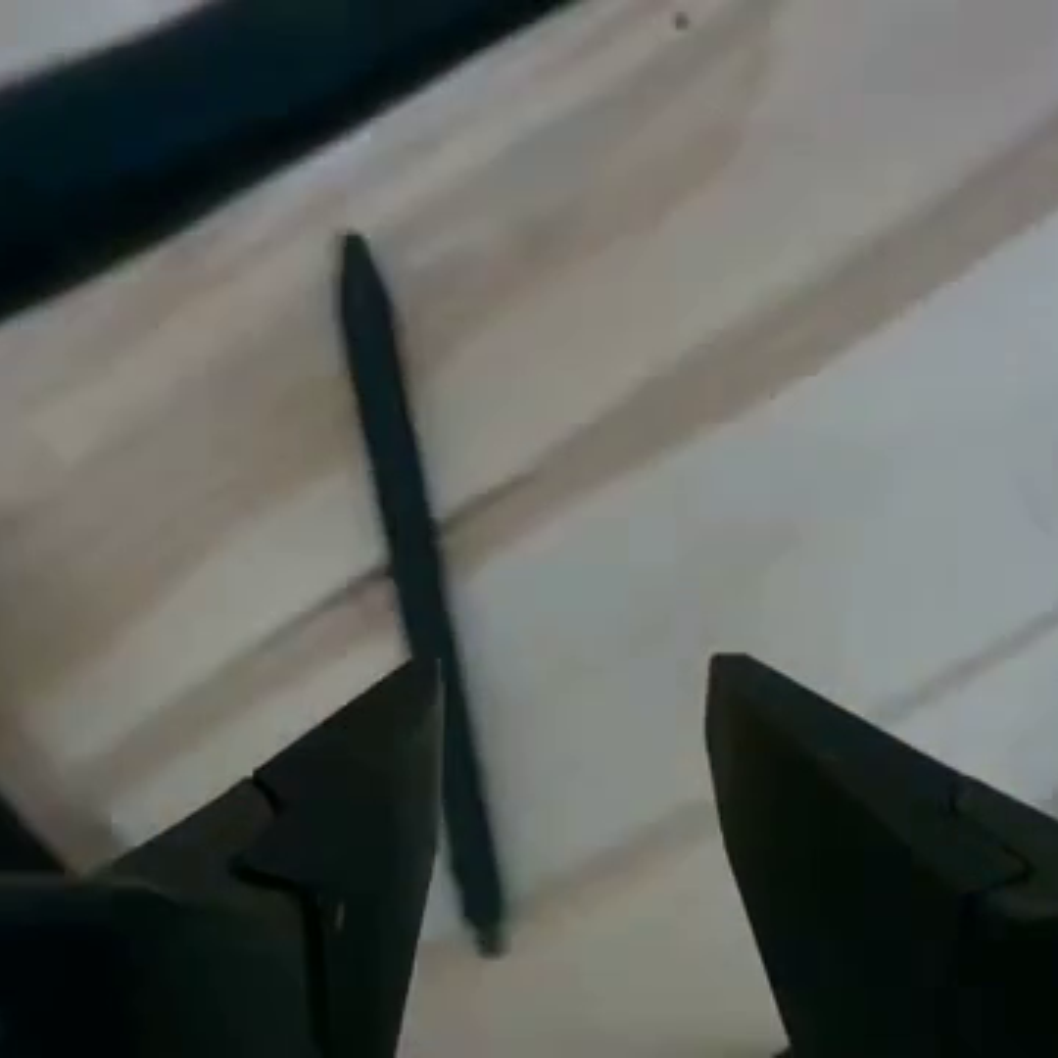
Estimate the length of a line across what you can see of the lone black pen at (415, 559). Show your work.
True span ~ 15.2 cm
Edges: (349, 236), (497, 953)
Apparent span = sqrt((497 - 349)**2 + (953 - 236)**2) = 732 px
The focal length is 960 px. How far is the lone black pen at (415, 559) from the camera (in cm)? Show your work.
Depth = focal length * true span / apparent span = 960 * 15.2 / 732 = 19.9 cm
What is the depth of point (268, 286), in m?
0.18
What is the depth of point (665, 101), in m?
0.17
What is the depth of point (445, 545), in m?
0.19
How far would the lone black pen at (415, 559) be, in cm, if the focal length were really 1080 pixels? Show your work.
Depth = focal length * true span / apparent span = 1080 * 15.2 / 732 = 22.4 cm
